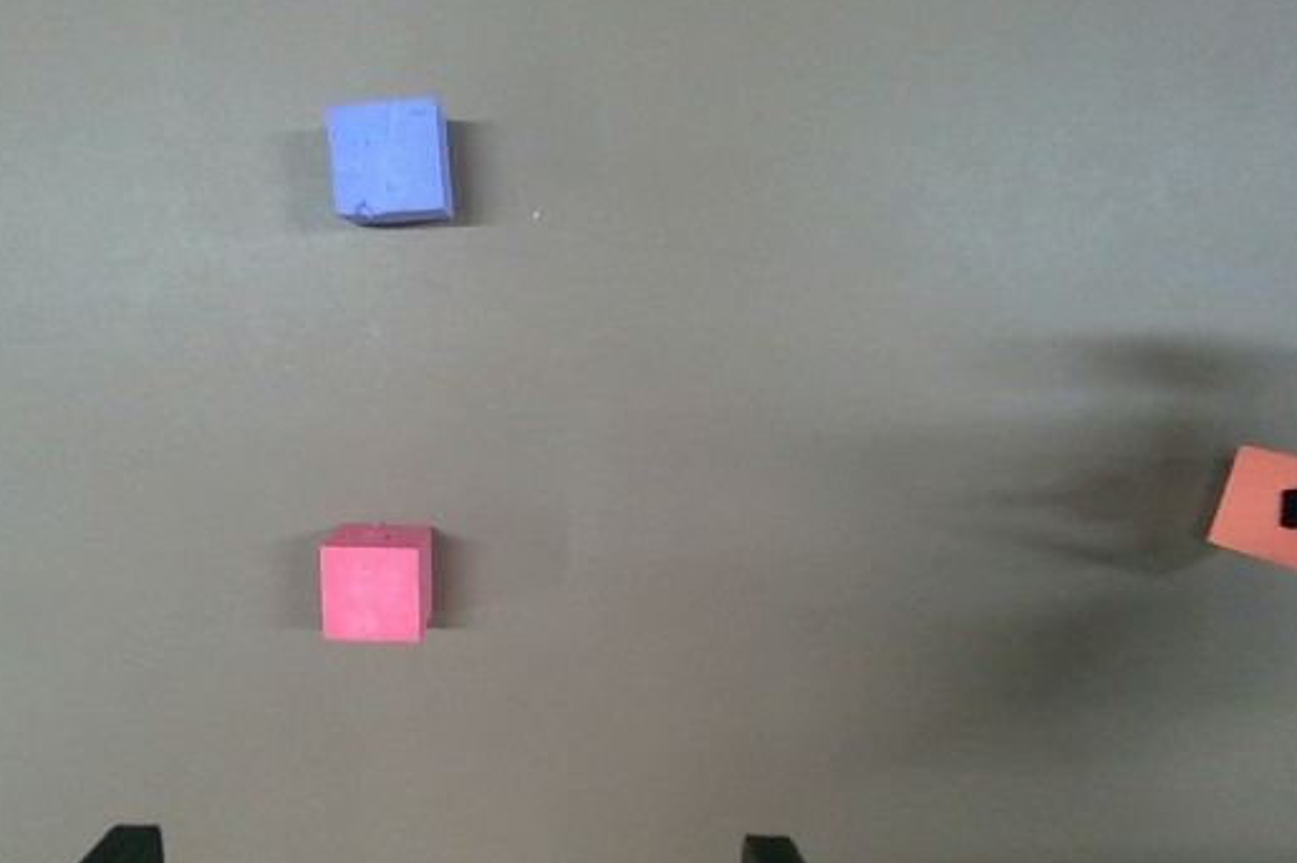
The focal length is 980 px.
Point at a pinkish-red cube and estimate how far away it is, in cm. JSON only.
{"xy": [377, 586], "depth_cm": 58.9}
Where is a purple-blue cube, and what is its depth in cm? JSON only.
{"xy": [387, 162], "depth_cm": 54.0}
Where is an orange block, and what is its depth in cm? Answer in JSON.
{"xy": [1265, 505], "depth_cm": 56.0}
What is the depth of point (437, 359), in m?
0.62
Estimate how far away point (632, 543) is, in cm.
63.9
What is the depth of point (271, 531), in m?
0.65
